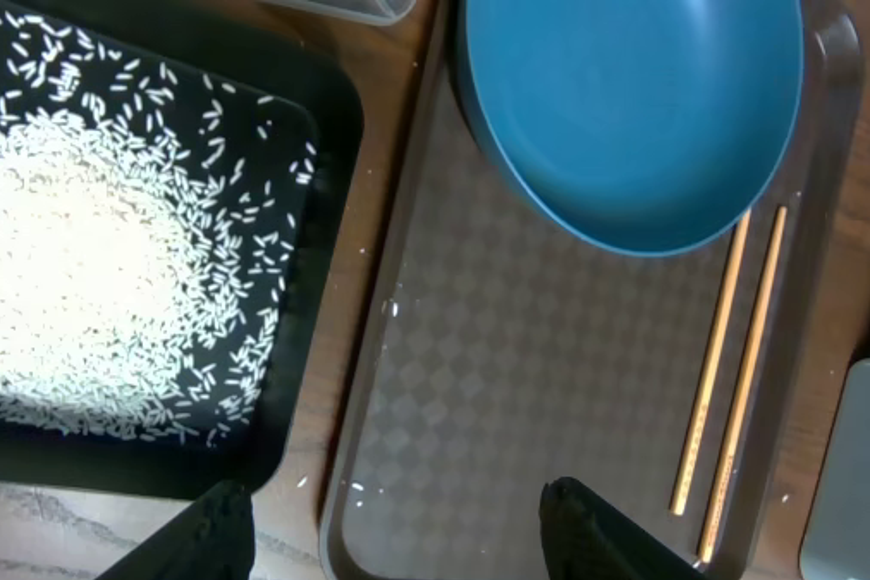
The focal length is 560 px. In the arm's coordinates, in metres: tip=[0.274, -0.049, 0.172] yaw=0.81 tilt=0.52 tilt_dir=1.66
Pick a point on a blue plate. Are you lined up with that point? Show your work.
Blue plate: pixel (631, 95)
Spot straight below the gripper: (255, 355)
Error right in the picture ≈ 0.208 m
Error up in the picture ≈ 0.141 m
Picture right, in the arm's axes = (cos(yaw), sin(yaw)) = (cos(0.81), sin(0.81)) = (0.689, 0.724)
Picture up, in the arm's axes = (-sin(yaw), cos(yaw)) = (-0.724, 0.689)
Move = error right × picture right + error up × picture up = 0.208 × (0.689, 0.724) + 0.141 × (-0.724, 0.689) = (0.041, 0.248) m
New position = tip + move = (0.274, -0.049) + (0.041, 0.248) = (0.315, 0.199) m
Length of the move = √(0.041² + 0.248²) = 0.251 m
Lined up (within 0.02 m)? 0.251 ≥ 0.02, so no
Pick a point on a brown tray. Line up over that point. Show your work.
Brown tray: pixel (532, 355)
Spot straight below the gripper: (255, 355)
Error right in the picture ≈ 0.151 m
Error up in the picture ≈ -0.006 m
Picture right, in the arm's axes = (cos(yaw), sin(yaw)) = (cos(0.81), sin(0.81)) = (0.689, 0.724)
Picture up, in the arm's axes = (-sin(yaw), cos(yaw)) = (-0.724, 0.689)
Move = error right × picture right + error up × picture up = 0.151 × (0.689, 0.724) + (-0.006) × (-0.724, 0.689) = (0.108, 0.105) m
New position = tip + move = (0.274, -0.049) + (0.108, 0.105) = (0.382, 0.056) m
Length of the move = √(0.108² + 0.105²) = 0.151 m
Lined up already (within 0.02 m)? 0.151 ≥ 0.02, so no
